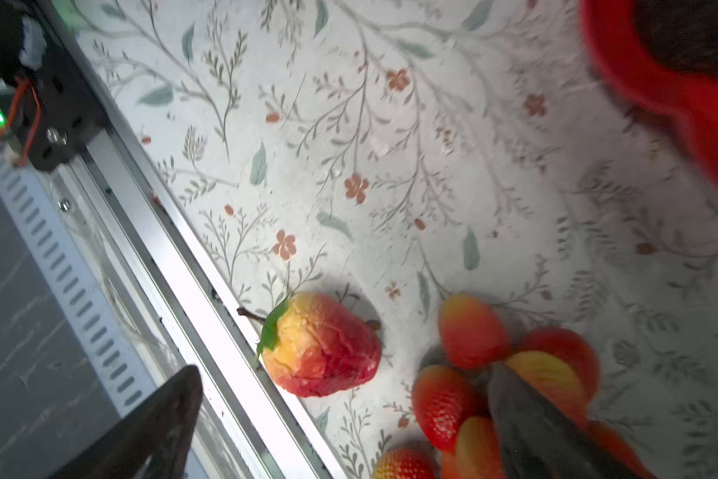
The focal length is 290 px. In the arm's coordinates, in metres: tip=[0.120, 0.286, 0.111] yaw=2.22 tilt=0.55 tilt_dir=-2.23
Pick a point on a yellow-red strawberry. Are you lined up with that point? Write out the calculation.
Yellow-red strawberry: pixel (444, 396)
Spot straight below the gripper: (369, 305)
Gap right in the image ~ 0.043 m
Gap up in the image ~ -0.039 m
Image right, in the arm's axes = (cos(yaw), sin(yaw)) = (cos(2.22), sin(2.22)) = (-0.605, 0.797)
Image up, in the arm's axes = (-sin(yaw), cos(yaw)) = (-0.797, -0.605)
Move = gap right * image right + gap up * image up = 0.043 * (-0.605, 0.797) + (-0.039) * (-0.797, -0.605) = (0.005, 0.058) m
Goal = tip + move = (0.120, 0.286) + (0.005, 0.058) = (0.125, 0.344) m
Distance to move = sqrt(0.005**2 + 0.058**2) = 0.058 m
Lined up (within 0.02 m)? 0.058 >= 0.02, so no
